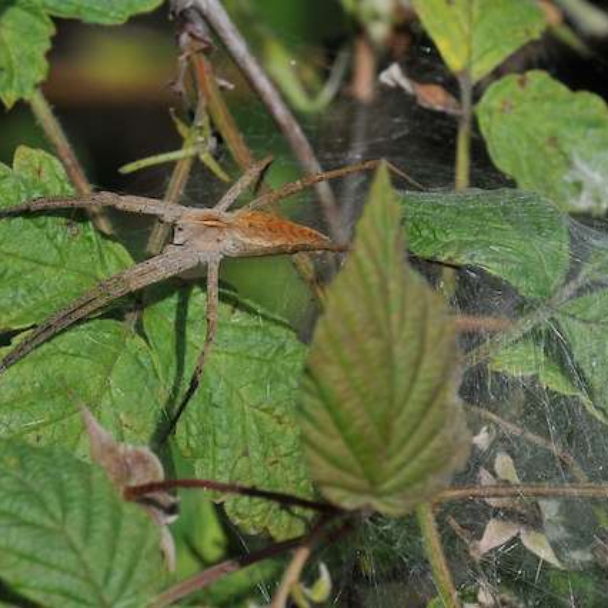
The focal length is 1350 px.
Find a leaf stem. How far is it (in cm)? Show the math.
Location: (464, 133)
Opposite edges: (461, 189), (467, 70)
Size in pixels = sqrt((467 - 461)**2 + (189 - 70)**2) = 119 px
Physical size ~ 1.3 cm
Distance from the camera = focal length * physical size / size in pixels = 1350 * 1.3 / 119 = 14.7 cm
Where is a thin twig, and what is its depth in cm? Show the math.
Location: (243, 154)
Opposite edges: (191, 54), (323, 300)
Size in pixels = sqrt((323 - 191)**2 + (300 - 54)**2) = 279 px
Physical size ~ 2.7 cm
Distance from the camera = focal length * physical size / size in pixels = 1350 * 2.7 / 279 = 13.1 cm
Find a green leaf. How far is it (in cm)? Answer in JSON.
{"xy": [102, 347], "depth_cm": 11.4}
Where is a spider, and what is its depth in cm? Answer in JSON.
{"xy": [181, 251], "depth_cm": 11.9}
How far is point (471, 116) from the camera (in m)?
0.15
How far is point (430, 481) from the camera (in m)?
0.09
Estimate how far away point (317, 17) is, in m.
0.19
